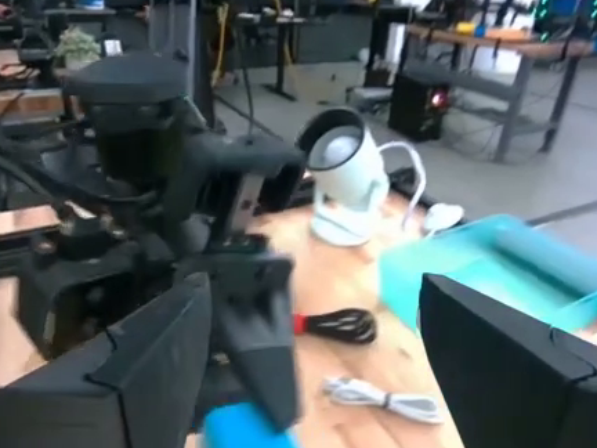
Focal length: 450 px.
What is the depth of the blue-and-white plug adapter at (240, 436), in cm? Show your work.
Actual size: about 3.2 cm
Opposite edges: (203, 436), (292, 436)
Size in pixels = 292 - 203 = 89 px
Distance from the camera = focal length * actual size / size in pixels = 450 * 3.2 / 89 = 16.2 cm
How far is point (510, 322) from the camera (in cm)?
7.7
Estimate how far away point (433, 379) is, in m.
0.48
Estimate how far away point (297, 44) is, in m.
4.91
